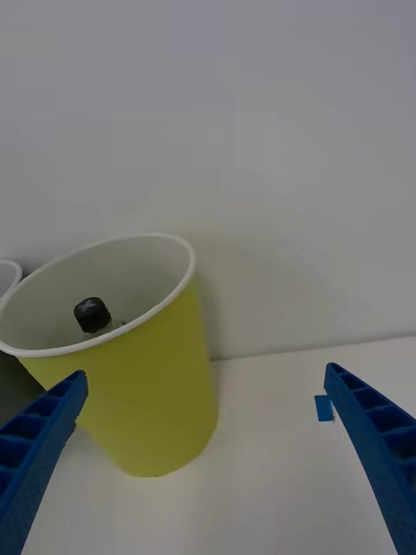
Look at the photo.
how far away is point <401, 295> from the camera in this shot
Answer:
From the lens, point <401, 295> is about 45.2 cm away.
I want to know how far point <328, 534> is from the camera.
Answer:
The camera sees point <328, 534> at a depth of 31.1 cm.
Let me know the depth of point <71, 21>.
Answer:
Point <71, 21> sits 31.8 cm from the camera.
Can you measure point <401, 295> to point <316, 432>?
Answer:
A string stretched from point <401, 295> to point <316, 432> would measure 21.3 cm.
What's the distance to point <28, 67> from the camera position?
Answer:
Relative to the camera, point <28, 67> sits at a depth of 34.1 cm.
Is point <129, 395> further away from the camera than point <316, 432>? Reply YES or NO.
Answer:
NO
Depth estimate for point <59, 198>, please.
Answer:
The image puts point <59, 198> at a depth of 40.6 cm.
